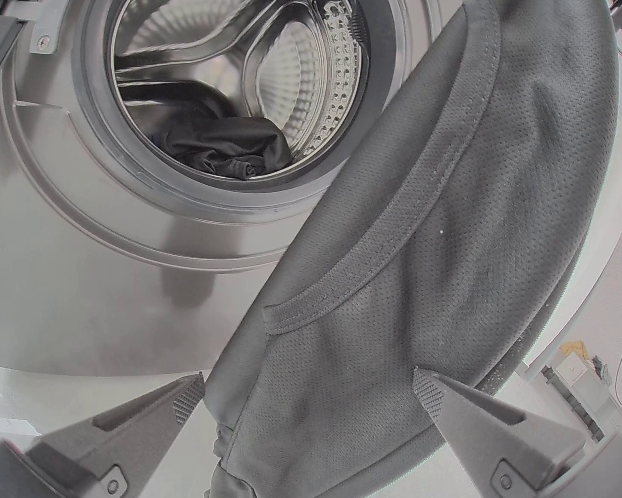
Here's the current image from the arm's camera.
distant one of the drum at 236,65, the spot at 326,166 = drum at 236,65
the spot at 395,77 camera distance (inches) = 9
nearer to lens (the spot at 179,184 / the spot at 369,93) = spot at 179,184
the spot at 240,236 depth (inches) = 9
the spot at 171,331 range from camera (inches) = 10
